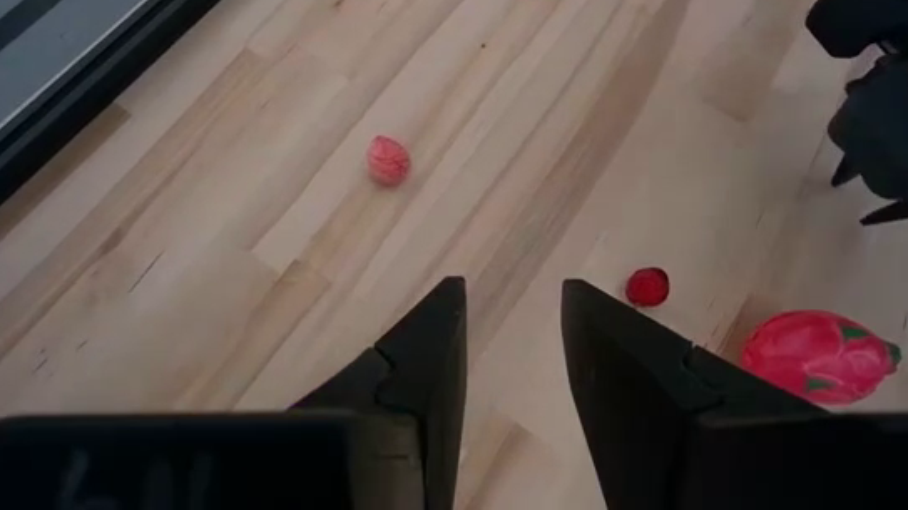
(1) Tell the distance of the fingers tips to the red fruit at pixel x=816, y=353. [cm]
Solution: About 23.3 cm.
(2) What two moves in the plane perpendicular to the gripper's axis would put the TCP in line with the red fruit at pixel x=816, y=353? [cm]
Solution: 16.4 cm to the right, 10.1 cm down.
